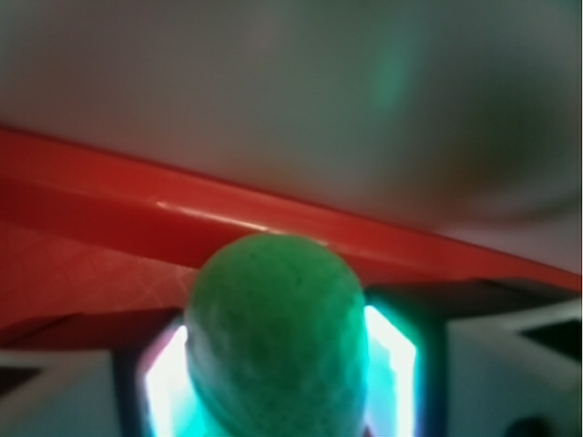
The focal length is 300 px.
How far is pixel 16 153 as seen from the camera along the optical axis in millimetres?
64

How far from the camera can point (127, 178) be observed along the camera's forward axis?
6.7 centimetres

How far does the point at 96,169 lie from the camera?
0.066m

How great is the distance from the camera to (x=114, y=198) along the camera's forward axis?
6.5 centimetres

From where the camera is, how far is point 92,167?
6.6 cm

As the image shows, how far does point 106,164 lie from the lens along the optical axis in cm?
6.7

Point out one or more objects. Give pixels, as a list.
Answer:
- green ball (275, 341)

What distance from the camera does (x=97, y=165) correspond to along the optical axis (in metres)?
0.066
